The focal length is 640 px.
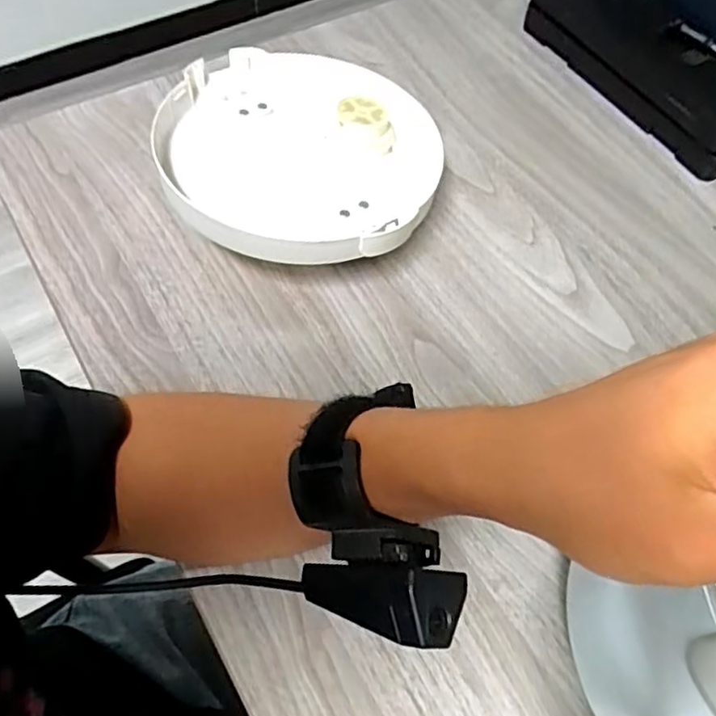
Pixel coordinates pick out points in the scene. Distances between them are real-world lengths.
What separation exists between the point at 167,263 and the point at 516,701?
36.9 centimetres

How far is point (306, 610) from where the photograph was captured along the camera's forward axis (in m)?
0.352

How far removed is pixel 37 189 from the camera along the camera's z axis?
512 millimetres

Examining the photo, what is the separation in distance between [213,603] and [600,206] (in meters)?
0.414

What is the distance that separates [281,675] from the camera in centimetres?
33.6

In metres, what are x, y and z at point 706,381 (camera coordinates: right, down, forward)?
(0.090, 0.006, 0.165)

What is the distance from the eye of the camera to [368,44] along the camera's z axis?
0.606 meters

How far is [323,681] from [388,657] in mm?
37

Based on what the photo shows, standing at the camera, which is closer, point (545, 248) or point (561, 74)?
point (545, 248)

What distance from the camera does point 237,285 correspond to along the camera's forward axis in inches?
18.56

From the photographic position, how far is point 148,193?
51.4 cm

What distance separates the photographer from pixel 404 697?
0.332m

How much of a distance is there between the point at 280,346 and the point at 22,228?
0.222 m

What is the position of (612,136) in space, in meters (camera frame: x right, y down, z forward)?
(0.220, -0.191, 0.569)

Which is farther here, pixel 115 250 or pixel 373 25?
pixel 373 25

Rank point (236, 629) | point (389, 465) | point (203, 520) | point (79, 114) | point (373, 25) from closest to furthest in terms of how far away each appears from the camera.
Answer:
point (389, 465), point (203, 520), point (236, 629), point (79, 114), point (373, 25)

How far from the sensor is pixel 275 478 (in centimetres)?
25.7

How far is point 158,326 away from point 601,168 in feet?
1.254

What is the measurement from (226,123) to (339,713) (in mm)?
425

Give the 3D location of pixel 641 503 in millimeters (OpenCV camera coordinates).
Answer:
(76, 39, 170)

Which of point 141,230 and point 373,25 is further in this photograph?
point 373,25

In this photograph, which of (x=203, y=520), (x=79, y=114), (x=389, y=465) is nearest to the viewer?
(x=389, y=465)

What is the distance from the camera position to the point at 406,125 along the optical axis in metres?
0.504
